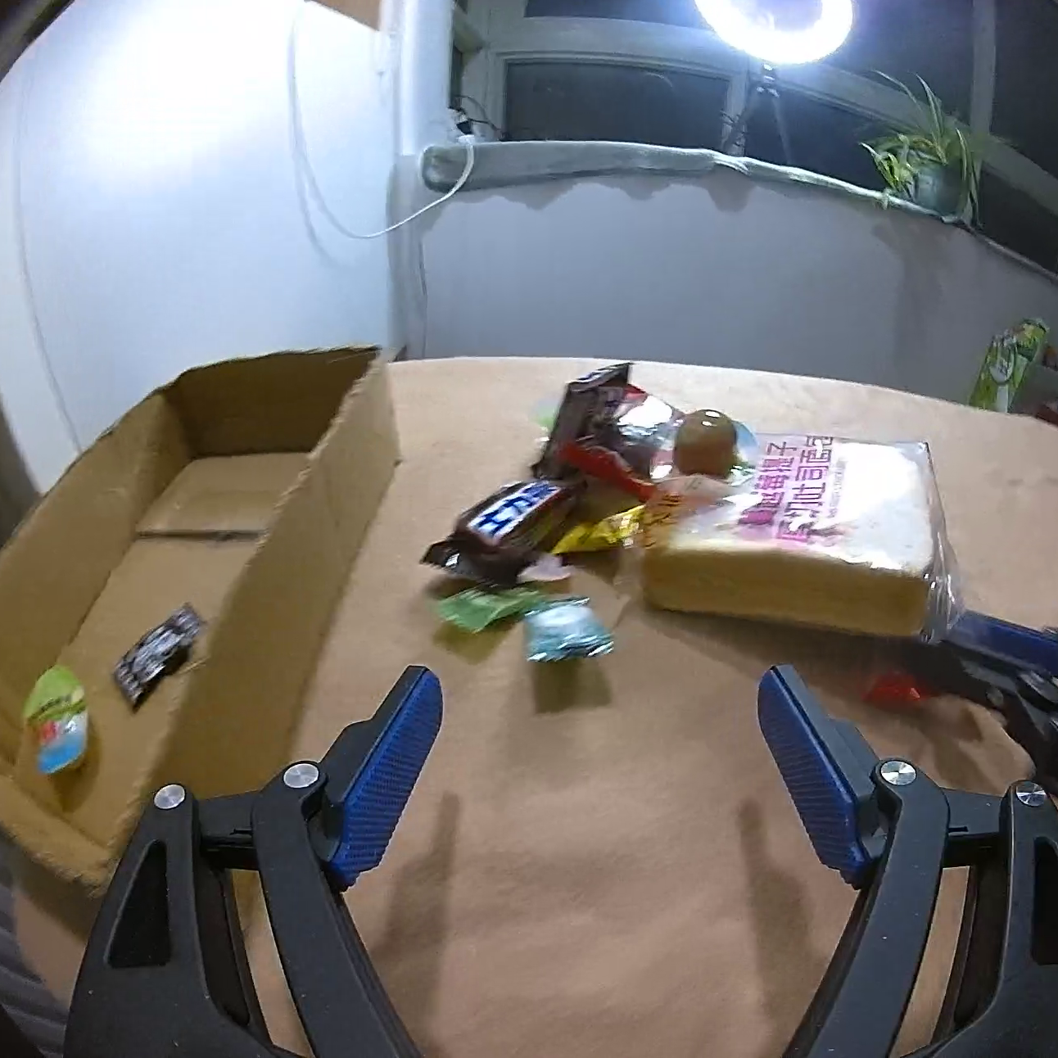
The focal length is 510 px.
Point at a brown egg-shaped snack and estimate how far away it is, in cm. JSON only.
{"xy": [703, 440], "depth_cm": 18.8}
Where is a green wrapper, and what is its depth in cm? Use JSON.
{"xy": [481, 608], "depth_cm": 18.0}
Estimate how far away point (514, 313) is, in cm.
72.7
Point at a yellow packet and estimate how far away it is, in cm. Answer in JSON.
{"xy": [604, 531], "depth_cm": 21.5}
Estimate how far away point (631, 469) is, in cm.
22.5
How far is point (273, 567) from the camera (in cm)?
13.1
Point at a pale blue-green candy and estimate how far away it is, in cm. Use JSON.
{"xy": [566, 633], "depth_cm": 16.0}
